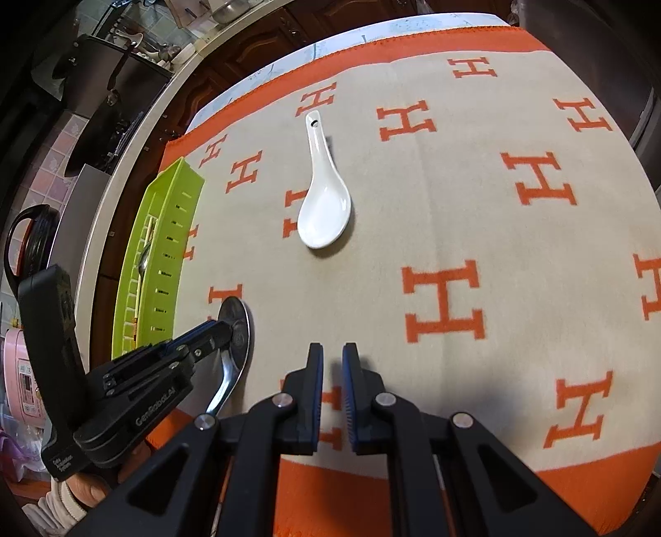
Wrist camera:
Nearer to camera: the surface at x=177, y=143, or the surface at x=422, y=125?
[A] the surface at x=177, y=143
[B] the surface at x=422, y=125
B
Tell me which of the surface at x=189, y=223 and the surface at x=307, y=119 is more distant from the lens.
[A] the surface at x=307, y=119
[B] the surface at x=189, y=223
B
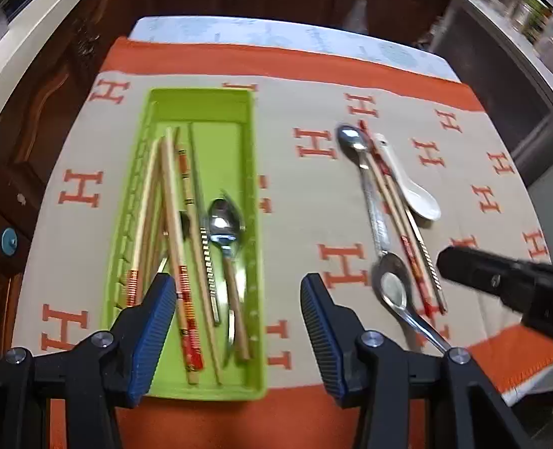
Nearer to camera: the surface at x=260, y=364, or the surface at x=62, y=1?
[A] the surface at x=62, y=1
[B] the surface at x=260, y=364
B
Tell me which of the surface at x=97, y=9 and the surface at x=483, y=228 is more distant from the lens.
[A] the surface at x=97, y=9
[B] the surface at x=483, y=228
A
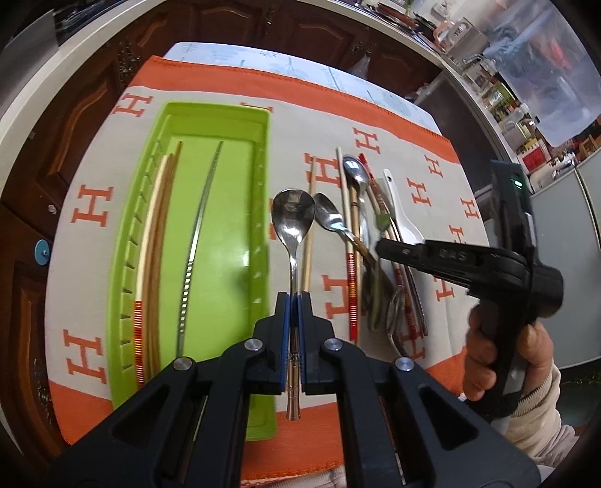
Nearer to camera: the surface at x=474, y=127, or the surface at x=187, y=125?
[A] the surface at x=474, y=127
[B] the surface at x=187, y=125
B
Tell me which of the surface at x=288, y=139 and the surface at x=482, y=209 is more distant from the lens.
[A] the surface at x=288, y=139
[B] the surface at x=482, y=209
B
